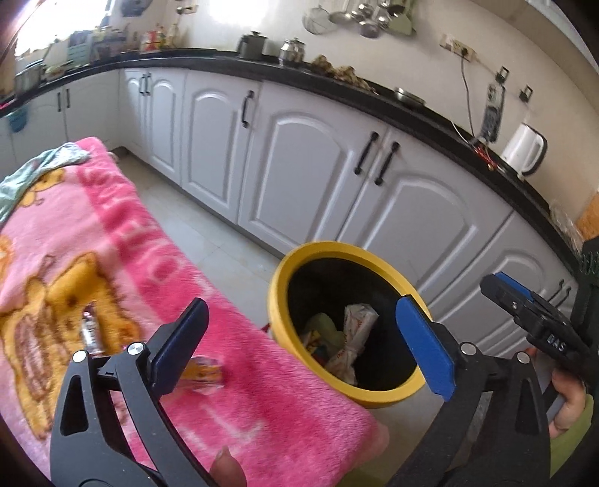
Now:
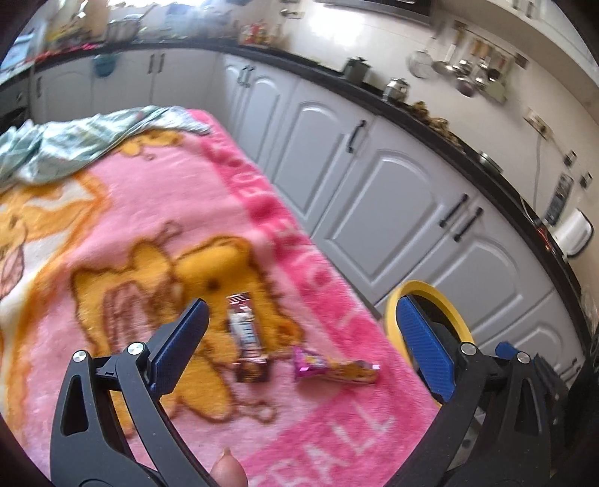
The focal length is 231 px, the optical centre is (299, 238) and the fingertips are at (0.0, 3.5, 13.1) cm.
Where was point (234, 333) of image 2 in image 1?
[85, 341]
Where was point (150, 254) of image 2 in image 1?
[36, 288]
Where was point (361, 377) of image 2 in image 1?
[202, 375]
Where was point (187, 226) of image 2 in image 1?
[58, 254]
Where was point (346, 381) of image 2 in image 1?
[186, 382]
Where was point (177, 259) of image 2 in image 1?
[50, 286]
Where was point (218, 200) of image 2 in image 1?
[82, 222]
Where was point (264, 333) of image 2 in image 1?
[107, 337]
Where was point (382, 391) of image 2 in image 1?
[237, 392]
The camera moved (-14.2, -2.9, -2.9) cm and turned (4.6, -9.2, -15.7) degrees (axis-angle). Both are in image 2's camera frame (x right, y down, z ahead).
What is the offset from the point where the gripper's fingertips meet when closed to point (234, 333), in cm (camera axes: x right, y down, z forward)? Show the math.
Same point in image 1: (85, 341)
Lens distortion: too large to triangulate
Depth by eye ≈ 18.3 cm
Right of the camera ≈ -5.7 cm
Down from the camera ≈ 8.2 cm
From the fingertips = (right, down, depth) - fingertips = (-5.7, 8.2, 18.3) - (0.0, 3.5, 13.1) = (-5.7, 4.7, 5.2) cm
If I closed now, would that point be between the fingertips? no
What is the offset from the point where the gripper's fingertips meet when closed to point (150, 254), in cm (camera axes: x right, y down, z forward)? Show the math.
Same point in image 1: (36, 288)
Lens distortion: too large to triangulate
Depth by eye ≈ 20.0 cm
Right of the camera ≈ -15.2 cm
Down from the camera ≈ 1.7 cm
From the fingertips = (right, down, depth) - fingertips = (-15.2, 1.7, 20.0) - (0.0, 3.5, 13.1) = (-15.2, -1.8, 6.9) cm
If I closed now, would that point be between the fingertips? no
